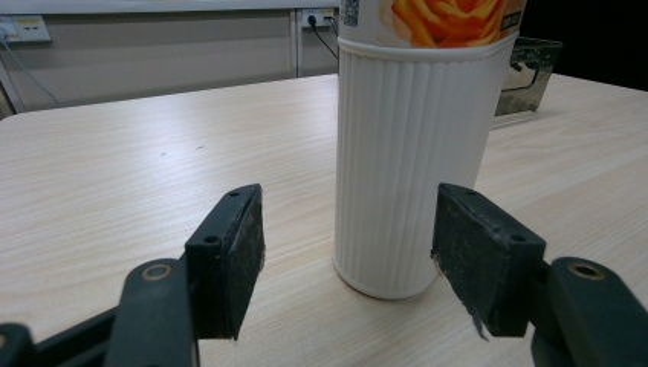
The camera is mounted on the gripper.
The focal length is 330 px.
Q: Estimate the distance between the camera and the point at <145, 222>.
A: 21.7 cm
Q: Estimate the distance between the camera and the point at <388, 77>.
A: 11.4 cm
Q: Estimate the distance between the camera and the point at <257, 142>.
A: 32.4 cm
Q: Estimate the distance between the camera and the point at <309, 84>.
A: 50.3 cm
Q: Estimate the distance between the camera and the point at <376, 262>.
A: 15.5 cm
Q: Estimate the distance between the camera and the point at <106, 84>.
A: 132.6 cm
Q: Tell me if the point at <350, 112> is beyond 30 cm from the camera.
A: nope
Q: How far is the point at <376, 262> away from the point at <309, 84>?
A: 39.8 cm
